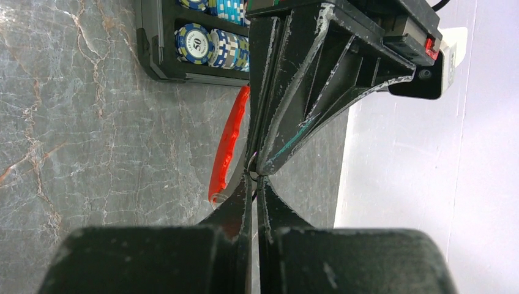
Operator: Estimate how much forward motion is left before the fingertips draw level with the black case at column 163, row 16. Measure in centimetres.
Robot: 15.8
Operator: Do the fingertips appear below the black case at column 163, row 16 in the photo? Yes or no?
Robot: yes
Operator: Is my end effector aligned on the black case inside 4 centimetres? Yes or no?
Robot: no
